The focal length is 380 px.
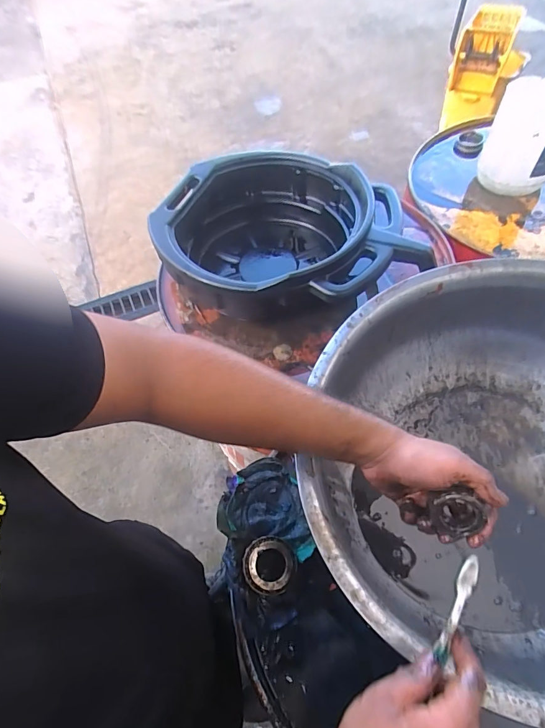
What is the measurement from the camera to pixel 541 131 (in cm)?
87.9

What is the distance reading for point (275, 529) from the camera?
49.0 cm

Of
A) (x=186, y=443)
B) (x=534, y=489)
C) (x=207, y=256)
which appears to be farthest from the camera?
(x=186, y=443)

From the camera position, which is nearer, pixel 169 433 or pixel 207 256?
pixel 207 256

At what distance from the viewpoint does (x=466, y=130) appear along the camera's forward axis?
3.819 ft

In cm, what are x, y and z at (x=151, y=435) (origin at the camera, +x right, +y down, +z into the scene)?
(-50.0, 30.6, 153.2)

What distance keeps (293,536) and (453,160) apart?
42.06 inches

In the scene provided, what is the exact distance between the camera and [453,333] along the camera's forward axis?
0.617 meters

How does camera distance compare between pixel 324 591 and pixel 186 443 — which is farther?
pixel 186 443

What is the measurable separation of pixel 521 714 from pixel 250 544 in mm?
307

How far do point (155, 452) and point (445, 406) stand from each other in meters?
1.224

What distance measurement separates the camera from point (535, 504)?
51.8cm

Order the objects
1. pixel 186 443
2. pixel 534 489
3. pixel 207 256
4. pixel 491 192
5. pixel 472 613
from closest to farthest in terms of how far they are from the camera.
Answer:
pixel 472 613 → pixel 534 489 → pixel 207 256 → pixel 491 192 → pixel 186 443

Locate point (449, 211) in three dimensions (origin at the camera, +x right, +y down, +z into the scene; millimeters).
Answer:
(401, -329, 958)

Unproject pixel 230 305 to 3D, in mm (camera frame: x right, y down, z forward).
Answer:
(-76, -92, 695)

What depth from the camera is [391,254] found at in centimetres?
68.4

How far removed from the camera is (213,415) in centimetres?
33.9

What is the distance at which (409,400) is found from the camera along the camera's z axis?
61.2cm

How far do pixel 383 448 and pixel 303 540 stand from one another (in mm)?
210

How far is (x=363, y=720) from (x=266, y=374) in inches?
10.84

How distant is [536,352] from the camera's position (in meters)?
0.606

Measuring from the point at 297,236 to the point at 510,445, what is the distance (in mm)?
616
